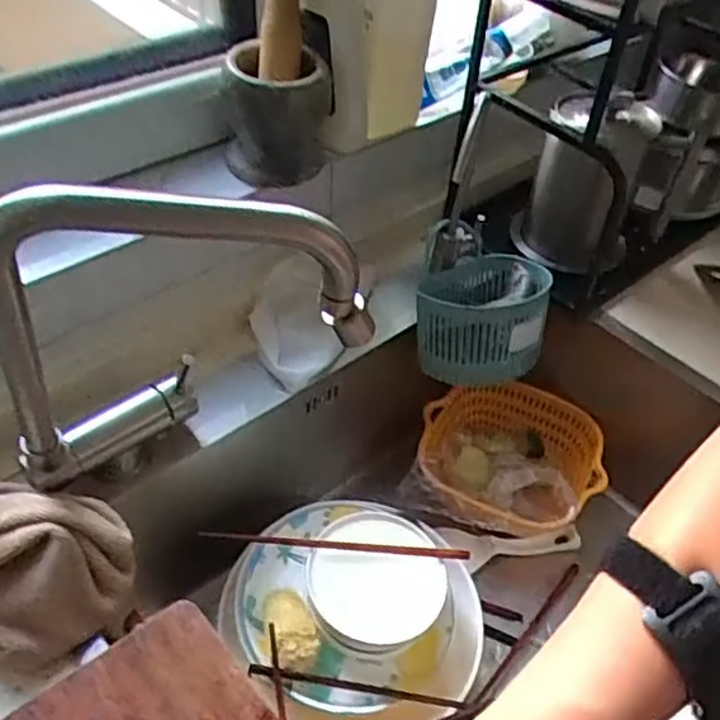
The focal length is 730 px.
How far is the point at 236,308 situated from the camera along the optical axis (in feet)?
2.412

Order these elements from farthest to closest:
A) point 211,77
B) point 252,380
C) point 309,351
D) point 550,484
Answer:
1. point 252,380
2. point 550,484
3. point 309,351
4. point 211,77

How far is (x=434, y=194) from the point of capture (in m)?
0.850

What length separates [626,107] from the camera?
787 mm

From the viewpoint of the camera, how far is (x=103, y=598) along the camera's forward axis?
0.547 m

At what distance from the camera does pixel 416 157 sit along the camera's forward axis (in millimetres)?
809

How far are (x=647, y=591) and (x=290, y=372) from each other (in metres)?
0.457

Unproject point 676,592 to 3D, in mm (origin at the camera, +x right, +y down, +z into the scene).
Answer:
(135, 99, 312)

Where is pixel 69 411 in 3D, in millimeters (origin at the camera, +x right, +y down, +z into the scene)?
(-270, 48, 679)

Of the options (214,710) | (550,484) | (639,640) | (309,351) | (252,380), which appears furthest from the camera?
(252,380)

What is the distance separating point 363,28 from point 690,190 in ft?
1.598

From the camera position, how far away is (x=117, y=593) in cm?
55.9

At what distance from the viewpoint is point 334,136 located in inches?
28.99

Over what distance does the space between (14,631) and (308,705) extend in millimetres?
254

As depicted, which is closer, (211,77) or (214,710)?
(214,710)

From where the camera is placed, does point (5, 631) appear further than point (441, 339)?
No

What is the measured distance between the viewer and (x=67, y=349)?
669 millimetres

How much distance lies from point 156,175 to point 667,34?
63.2 cm

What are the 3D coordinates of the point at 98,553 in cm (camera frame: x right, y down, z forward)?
(-19.8, 14.6, 55.3)

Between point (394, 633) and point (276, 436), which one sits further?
point (276, 436)

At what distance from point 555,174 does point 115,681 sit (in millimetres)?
690

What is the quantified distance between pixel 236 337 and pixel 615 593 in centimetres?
50.0

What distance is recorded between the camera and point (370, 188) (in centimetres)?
78.9
